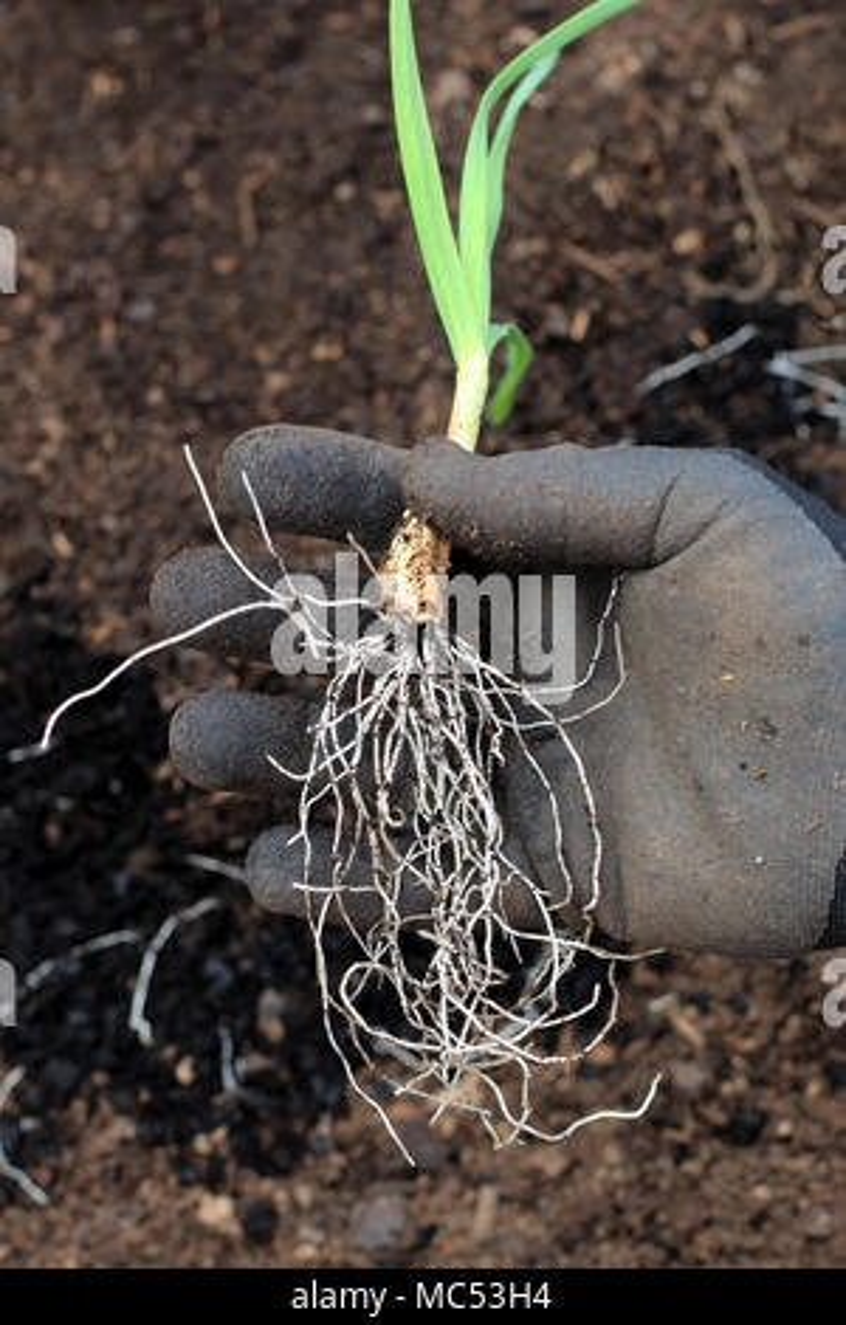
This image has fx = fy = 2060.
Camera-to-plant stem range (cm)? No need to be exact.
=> 41
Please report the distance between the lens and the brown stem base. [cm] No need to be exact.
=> 41
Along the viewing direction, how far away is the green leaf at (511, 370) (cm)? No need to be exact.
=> 45
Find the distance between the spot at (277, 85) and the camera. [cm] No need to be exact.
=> 53
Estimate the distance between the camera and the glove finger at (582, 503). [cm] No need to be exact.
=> 39
